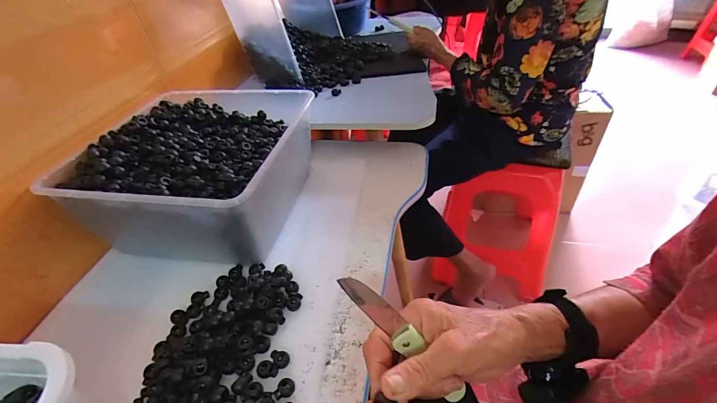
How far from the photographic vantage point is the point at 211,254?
1.602 feet

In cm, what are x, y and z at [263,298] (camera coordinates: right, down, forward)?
(-11.4, 11.6, 42.0)

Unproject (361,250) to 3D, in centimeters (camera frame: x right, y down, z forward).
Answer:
(0.5, 7.1, 51.3)

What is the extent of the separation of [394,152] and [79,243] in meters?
0.534

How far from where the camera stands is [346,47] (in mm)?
967

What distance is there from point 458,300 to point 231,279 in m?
0.872

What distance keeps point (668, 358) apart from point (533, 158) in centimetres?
74.6

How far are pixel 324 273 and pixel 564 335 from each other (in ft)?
0.931

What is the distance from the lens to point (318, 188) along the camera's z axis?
625 millimetres

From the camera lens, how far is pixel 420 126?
63.2 centimetres

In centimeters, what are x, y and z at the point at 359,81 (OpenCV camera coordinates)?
(0.2, -29.1, 85.3)

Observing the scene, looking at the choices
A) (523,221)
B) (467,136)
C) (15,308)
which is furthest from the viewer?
(523,221)

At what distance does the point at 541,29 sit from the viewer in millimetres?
682

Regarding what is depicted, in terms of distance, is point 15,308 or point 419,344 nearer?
point 419,344

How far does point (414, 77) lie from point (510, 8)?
244 mm

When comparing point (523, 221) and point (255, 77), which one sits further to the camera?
point (523, 221)

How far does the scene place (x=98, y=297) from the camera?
49.0 centimetres

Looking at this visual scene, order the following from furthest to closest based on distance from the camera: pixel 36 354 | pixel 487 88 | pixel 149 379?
pixel 487 88, pixel 149 379, pixel 36 354

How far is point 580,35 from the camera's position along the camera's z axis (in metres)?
0.718

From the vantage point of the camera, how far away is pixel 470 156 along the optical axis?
0.890m

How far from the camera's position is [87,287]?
0.498m

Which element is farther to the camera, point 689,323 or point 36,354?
point 36,354

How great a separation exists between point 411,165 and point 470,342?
449 millimetres
